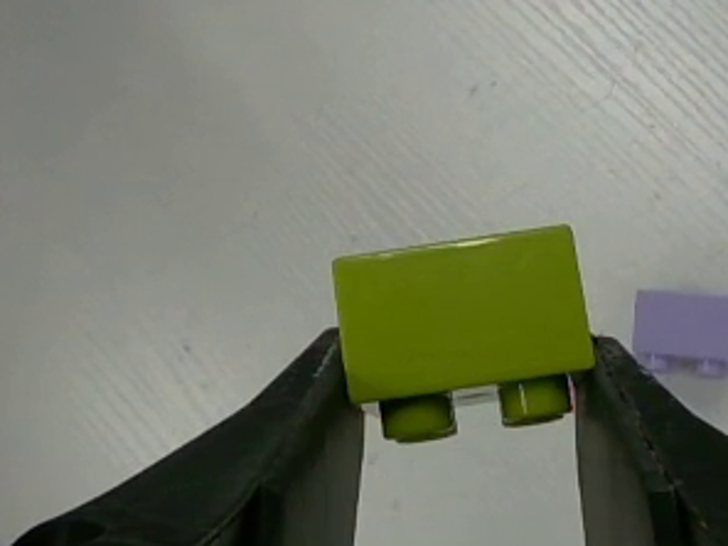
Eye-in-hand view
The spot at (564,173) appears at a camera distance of 329 millimeters.
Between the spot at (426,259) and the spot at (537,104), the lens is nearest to the spot at (426,259).
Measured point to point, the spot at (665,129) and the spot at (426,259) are 221 millimeters apart.
